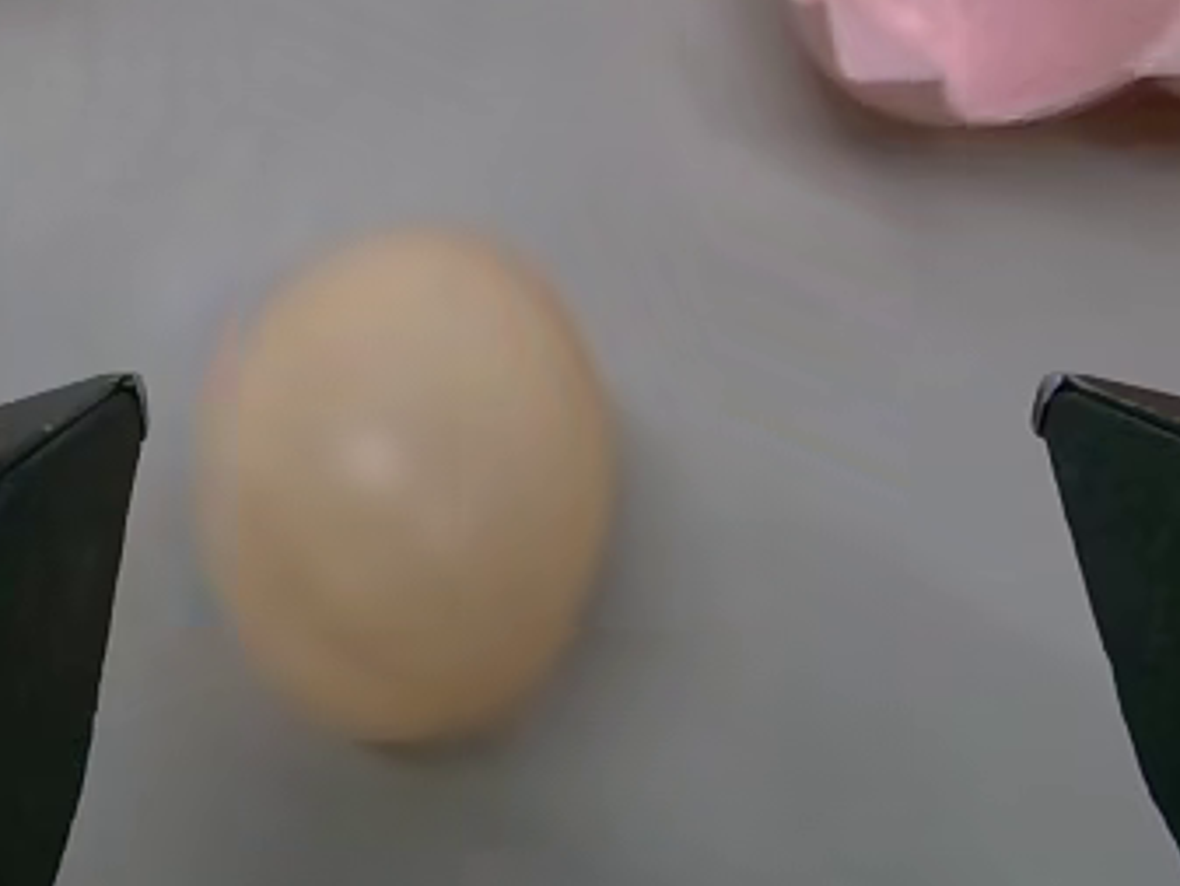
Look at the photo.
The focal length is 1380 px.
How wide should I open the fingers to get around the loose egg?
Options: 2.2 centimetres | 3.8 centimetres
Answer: 3.8 centimetres
